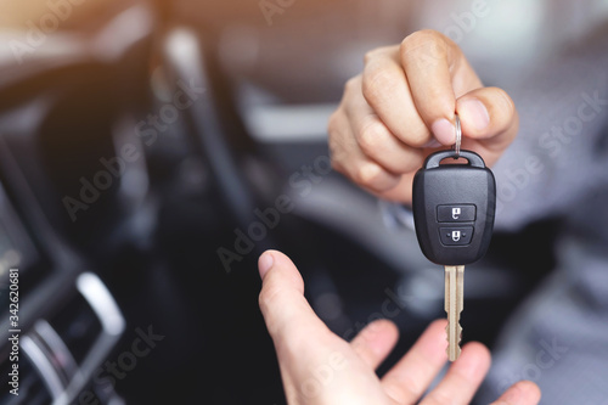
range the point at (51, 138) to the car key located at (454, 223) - 9 inches
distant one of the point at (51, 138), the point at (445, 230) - the point at (51, 138)
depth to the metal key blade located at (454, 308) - 14 inches
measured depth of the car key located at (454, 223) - 14 inches
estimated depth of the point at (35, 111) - 17 inches
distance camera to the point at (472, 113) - 13 inches
